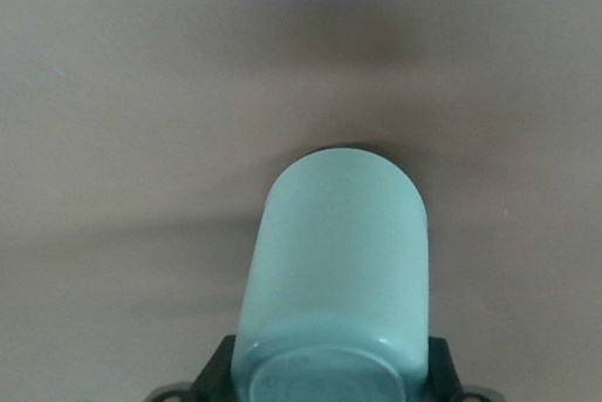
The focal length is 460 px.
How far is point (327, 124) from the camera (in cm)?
18.4
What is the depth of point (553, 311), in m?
0.228
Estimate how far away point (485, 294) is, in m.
0.223
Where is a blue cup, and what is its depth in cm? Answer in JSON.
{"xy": [330, 358], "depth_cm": 12.1}
